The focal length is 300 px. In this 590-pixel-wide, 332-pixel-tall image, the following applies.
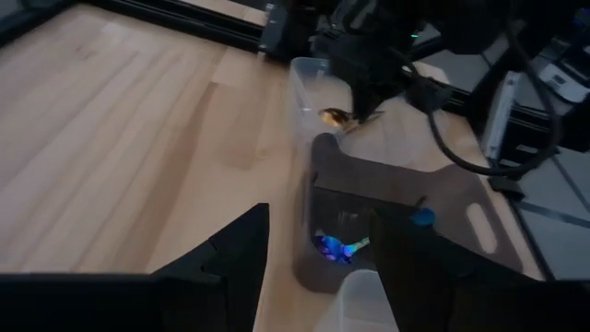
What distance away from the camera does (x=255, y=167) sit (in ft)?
1.186

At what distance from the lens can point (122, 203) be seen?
0.287 meters

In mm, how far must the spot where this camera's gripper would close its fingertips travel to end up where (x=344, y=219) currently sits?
242

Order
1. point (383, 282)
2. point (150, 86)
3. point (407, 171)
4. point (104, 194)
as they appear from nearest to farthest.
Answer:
1. point (383, 282)
2. point (104, 194)
3. point (407, 171)
4. point (150, 86)

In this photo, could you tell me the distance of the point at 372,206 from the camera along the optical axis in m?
0.367

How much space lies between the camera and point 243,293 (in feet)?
0.234

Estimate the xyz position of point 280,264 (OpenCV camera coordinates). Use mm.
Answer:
(-16, 93, 290)

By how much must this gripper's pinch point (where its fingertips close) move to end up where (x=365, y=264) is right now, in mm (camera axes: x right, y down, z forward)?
(62, 81, 203)

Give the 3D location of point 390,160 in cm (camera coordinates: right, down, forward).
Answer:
(13.7, -1.1, 43.8)

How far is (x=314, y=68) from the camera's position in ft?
1.661

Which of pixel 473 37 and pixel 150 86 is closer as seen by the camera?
pixel 473 37

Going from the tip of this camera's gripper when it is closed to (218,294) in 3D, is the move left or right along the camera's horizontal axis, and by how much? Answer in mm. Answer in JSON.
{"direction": "left", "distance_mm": 24}

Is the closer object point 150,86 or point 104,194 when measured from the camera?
point 104,194

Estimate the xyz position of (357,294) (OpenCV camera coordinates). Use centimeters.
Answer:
(5.3, 11.1, 26.2)

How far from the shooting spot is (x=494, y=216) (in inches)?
11.71

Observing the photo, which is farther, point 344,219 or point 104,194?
point 344,219

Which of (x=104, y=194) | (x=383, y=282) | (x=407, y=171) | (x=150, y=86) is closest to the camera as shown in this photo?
(x=383, y=282)

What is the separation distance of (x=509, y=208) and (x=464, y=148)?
12.3 centimetres

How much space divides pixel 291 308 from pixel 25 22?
0.508 metres

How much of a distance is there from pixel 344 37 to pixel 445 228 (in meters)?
0.250

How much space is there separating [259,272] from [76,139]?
0.329 meters

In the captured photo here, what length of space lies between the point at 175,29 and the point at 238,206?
0.368m

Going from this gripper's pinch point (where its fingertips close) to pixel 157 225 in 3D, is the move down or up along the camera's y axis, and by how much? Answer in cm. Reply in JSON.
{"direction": "down", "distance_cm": 3.5}

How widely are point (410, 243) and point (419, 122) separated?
50.1 centimetres

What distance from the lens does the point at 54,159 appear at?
0.297m

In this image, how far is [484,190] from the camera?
31.7cm

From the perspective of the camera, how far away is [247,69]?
0.491m
